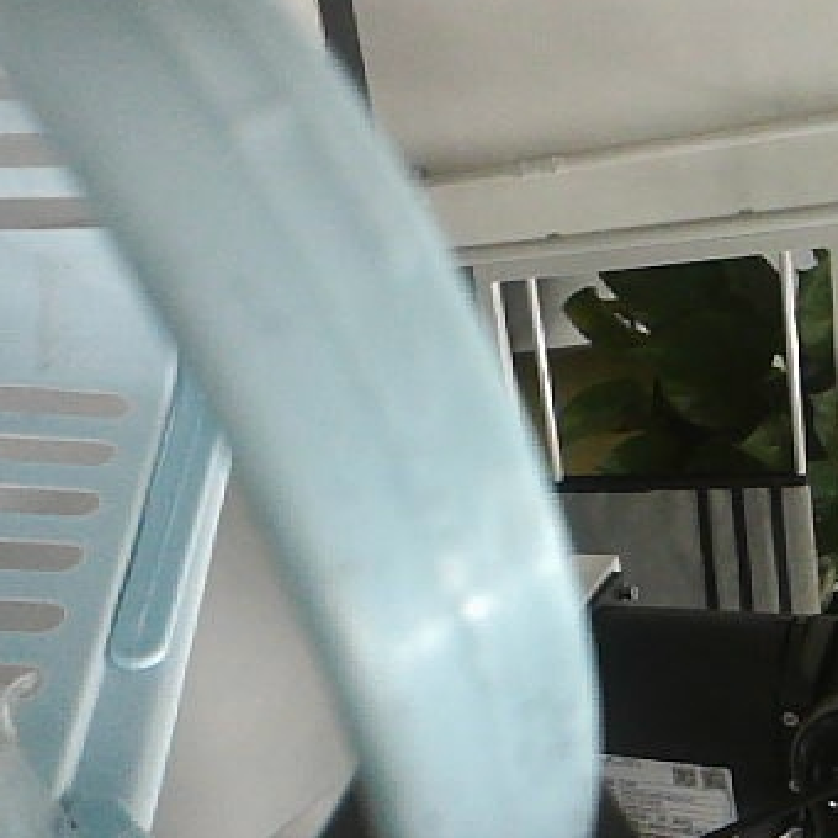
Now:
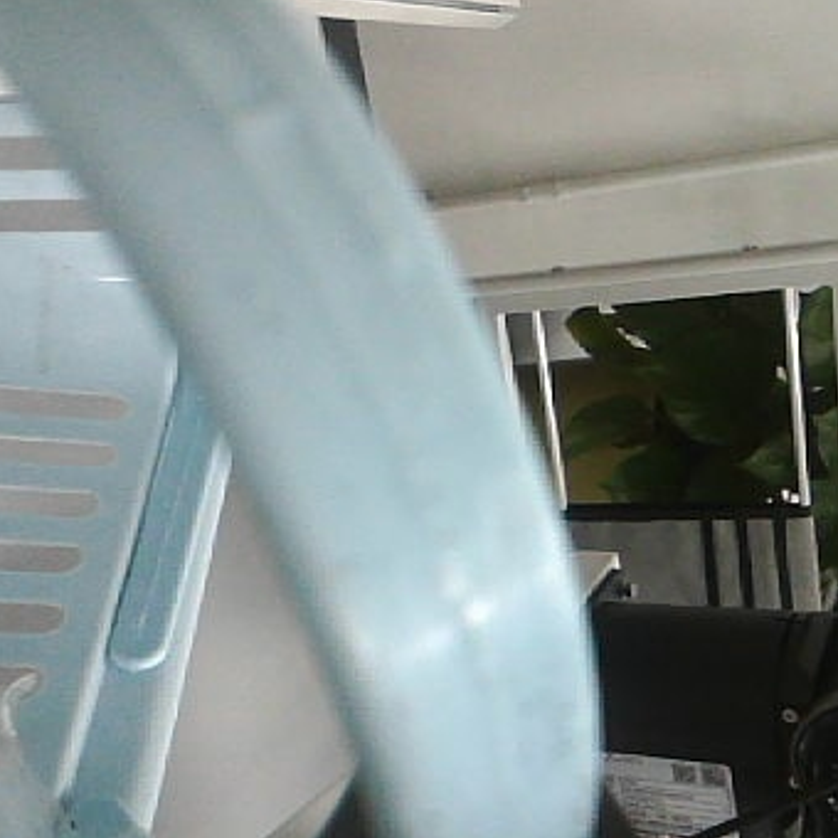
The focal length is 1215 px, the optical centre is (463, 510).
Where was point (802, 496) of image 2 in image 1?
[799, 470]
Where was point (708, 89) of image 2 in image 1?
[705, 59]
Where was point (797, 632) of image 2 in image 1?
moved
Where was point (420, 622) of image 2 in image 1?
moved
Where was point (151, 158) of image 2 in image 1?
moved
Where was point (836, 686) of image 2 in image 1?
moved
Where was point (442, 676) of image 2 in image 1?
moved
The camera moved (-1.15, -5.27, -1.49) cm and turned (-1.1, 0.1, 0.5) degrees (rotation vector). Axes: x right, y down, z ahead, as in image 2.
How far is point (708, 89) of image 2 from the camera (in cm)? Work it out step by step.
Same point in image 1: (705, 59)
Lens distortion: small
Corrected for the turn = (705, 59) rotated by (1.1, -0.1, -0.5) degrees = (700, 30)
Disparity in y = 30 - 89 = -59 px
Pixels from centre = 30 - 510 = -480 px
Depth = (focal length · move down - pixels from centre · move ahead) / disparity = (1215 · (-5.27) - (-480) · (-1.49)) / (-59) = (-6403.05 - 715.2) / (-59) = -7118.25 / (-59) = 120.6 cm
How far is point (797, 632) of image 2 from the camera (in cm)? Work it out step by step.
Same point in image 1: it moved, so can't triangulate
Depth by eye ≈ 47.1 cm
